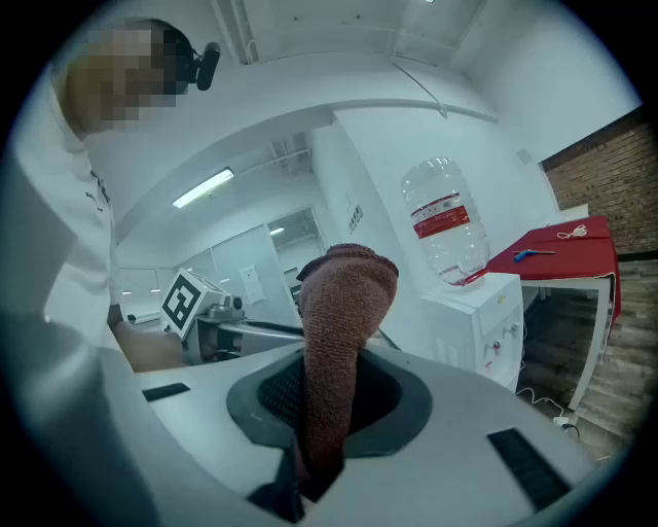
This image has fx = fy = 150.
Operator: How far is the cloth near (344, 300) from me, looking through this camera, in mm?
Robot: 74
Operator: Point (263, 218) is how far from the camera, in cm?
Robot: 263.1
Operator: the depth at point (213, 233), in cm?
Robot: 254.2
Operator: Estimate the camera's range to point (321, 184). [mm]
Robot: 2489
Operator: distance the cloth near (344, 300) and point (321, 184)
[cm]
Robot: 281.1
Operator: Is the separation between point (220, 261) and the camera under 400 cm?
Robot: Yes.
